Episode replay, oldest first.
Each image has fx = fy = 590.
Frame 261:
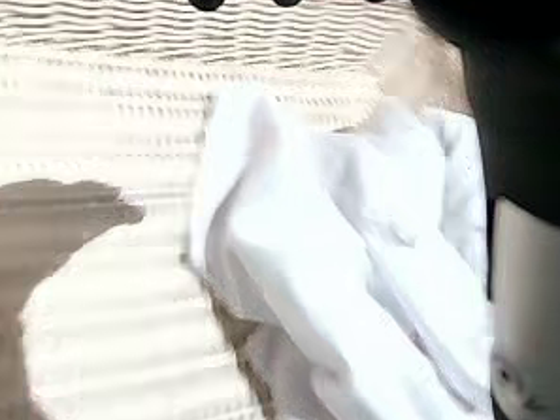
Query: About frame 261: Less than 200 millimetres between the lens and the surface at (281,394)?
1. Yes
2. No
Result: 2
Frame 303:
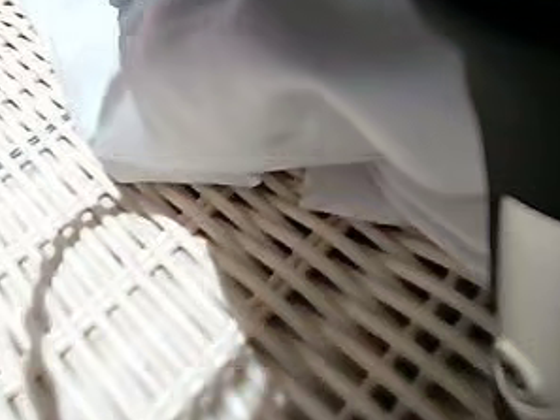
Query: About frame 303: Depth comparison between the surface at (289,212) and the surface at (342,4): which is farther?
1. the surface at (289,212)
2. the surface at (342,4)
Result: 1
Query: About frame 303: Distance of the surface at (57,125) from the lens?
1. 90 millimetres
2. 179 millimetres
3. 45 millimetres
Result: 2
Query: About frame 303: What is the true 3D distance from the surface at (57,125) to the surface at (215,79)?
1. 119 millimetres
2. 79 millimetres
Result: 2
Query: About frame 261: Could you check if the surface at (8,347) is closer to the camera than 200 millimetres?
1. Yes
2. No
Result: 2
